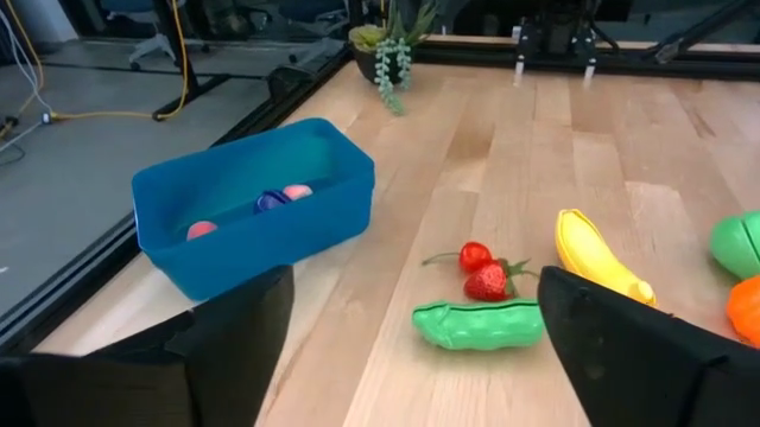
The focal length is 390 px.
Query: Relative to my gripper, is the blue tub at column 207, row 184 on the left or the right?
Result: Left
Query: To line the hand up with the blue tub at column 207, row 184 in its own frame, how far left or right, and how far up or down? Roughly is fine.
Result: Left: 18 centimetres, down: 4 centimetres
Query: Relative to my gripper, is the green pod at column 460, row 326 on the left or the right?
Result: Right
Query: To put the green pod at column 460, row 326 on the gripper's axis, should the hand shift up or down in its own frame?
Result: Down
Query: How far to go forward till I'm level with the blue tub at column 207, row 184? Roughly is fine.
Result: 27 centimetres
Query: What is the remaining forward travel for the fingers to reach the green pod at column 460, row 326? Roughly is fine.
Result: 11 centimetres
